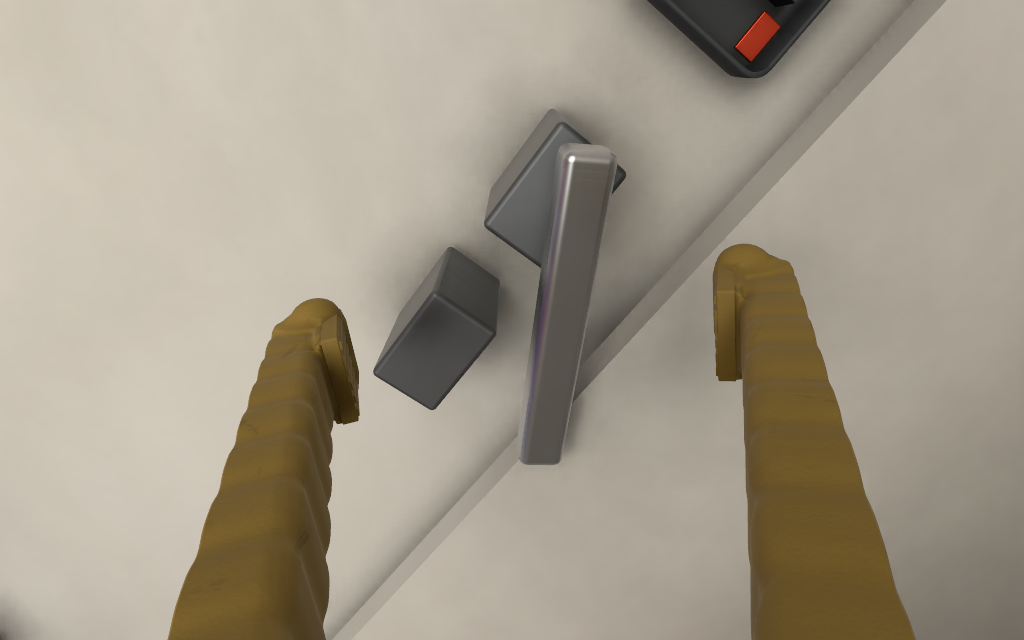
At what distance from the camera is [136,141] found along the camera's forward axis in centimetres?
33.7

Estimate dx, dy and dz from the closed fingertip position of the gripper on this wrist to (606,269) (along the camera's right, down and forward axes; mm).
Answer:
(53, -31, 133)

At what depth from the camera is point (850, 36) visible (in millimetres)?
312

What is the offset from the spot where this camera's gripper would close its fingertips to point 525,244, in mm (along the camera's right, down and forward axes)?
(0, -36, 44)

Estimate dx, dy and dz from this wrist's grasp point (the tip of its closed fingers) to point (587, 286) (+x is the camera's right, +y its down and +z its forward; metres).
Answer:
(0.028, -0.015, 0.033)

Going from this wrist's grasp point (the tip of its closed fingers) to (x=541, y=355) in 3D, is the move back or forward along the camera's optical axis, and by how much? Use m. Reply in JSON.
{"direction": "forward", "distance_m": 0.049}

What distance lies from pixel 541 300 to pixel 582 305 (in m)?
0.02

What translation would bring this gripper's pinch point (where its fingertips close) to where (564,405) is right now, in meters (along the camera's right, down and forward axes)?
(0.020, 0.044, 0.064)

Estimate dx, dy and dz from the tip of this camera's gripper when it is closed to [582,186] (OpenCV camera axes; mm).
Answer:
(23, -55, 10)

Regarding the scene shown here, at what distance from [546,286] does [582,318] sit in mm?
24

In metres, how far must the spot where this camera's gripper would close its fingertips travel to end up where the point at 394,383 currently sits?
0.11

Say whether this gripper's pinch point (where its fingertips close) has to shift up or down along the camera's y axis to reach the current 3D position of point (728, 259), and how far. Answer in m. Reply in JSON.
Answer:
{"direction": "up", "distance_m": 0.021}

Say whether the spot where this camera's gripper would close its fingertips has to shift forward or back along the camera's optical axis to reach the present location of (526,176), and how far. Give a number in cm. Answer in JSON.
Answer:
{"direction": "forward", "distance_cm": 3.1}

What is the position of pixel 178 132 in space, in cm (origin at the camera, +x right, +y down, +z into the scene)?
(-19.1, -10.7, 33.5)

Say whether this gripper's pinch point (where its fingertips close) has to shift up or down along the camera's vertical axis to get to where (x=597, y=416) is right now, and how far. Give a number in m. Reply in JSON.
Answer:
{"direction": "down", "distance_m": 0.054}

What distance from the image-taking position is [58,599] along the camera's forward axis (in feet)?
1.60

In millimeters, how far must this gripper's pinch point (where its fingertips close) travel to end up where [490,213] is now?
66

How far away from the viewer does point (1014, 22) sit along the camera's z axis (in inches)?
9.73

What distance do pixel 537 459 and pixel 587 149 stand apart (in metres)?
0.16

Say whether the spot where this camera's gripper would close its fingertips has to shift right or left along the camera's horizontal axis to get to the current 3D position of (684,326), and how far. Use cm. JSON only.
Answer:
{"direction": "right", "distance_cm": 8.3}
